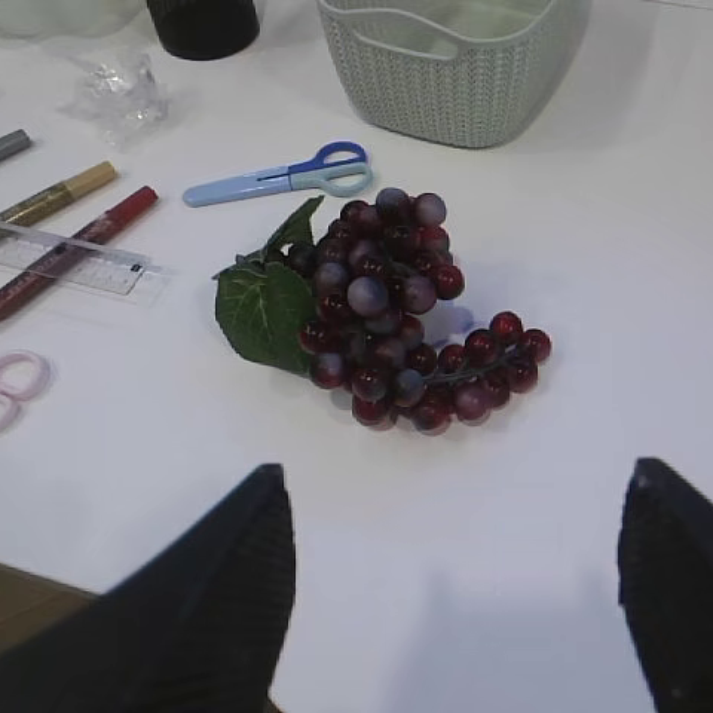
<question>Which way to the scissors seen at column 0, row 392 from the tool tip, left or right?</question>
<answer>left</answer>
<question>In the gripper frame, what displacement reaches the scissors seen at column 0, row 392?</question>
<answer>left 0.235 m / down 0.118 m / forward 0.246 m</answer>
